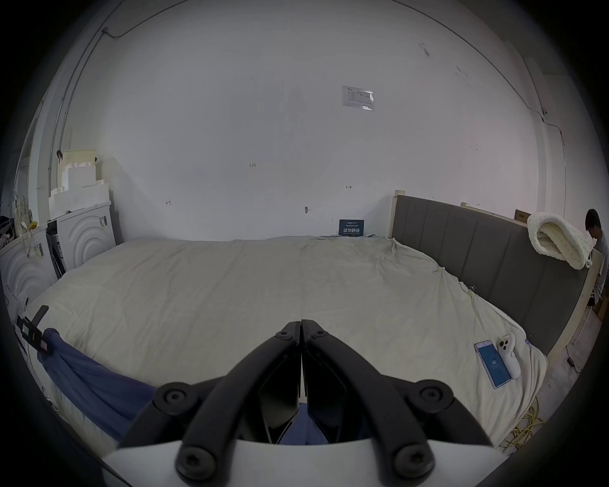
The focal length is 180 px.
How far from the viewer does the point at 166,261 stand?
0.714 m

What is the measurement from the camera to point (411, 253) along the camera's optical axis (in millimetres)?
784

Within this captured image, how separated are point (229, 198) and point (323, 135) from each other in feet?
2.343

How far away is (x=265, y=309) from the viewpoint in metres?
0.476

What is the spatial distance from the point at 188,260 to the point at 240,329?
0.557 meters

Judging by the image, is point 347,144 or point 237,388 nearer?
point 237,388

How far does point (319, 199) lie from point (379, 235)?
0.510 meters

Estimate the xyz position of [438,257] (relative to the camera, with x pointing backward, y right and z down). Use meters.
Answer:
(-0.664, 0.600, 0.062)

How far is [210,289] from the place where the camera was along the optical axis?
1.781ft

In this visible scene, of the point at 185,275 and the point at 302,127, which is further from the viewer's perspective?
the point at 302,127

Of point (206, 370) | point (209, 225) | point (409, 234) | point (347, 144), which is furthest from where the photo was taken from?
point (209, 225)

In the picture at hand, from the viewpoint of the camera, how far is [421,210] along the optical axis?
2.661 feet

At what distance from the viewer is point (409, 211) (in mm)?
921

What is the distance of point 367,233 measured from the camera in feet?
4.022

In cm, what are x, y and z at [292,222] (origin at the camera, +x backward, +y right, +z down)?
(-115.7, -8.2, -13.7)

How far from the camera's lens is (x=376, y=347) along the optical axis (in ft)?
1.141

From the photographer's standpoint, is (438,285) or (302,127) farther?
(302,127)

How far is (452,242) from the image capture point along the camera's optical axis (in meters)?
0.584

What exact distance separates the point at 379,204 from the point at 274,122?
874mm

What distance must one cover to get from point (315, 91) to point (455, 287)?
50.83 inches

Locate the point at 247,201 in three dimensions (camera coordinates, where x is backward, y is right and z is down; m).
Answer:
(-1.084, -0.360, -0.269)

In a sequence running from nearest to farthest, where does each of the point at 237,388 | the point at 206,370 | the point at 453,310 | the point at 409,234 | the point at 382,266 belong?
the point at 237,388 < the point at 206,370 < the point at 453,310 < the point at 382,266 < the point at 409,234

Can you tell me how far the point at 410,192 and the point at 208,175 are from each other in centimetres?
141.4
